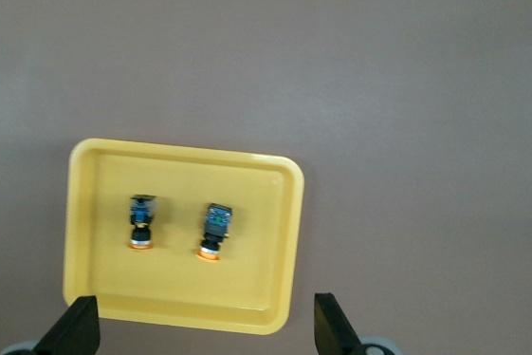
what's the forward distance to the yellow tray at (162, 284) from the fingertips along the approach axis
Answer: Still 0.384 m.
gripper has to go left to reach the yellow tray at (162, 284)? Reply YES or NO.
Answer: YES.
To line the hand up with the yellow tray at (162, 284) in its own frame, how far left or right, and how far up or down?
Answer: Go 0.090 m to the left and 0.166 m down.
